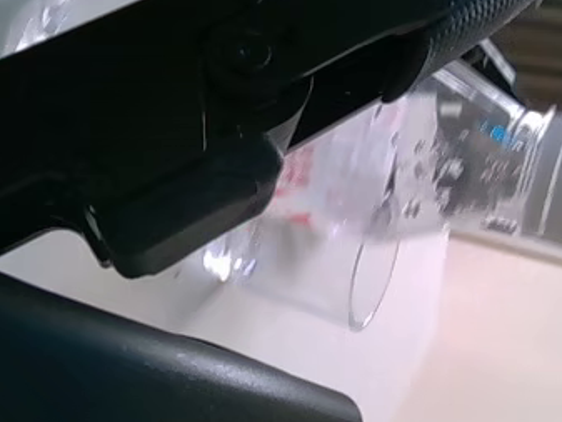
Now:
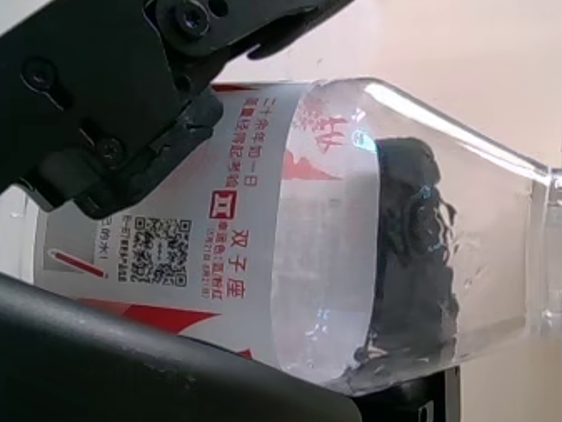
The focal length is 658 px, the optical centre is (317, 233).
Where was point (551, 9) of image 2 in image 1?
out of view
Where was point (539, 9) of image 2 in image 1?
out of view
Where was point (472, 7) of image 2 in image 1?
[546, 332]
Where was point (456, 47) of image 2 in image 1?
[523, 364]
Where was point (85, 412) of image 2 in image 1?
on the gripper
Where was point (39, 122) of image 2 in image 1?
on the gripper
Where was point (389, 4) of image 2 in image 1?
[473, 300]
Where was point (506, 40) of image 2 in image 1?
out of view
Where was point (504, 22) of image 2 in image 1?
out of view
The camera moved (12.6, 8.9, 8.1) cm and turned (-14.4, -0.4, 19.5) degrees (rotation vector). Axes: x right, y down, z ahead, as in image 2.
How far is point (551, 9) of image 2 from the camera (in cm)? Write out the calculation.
Match in image 1: out of view, so can't triangulate
Depth ≈ 84.7 cm
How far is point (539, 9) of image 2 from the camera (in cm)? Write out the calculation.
Match in image 1: out of view, so can't triangulate
Depth ≈ 85.3 cm
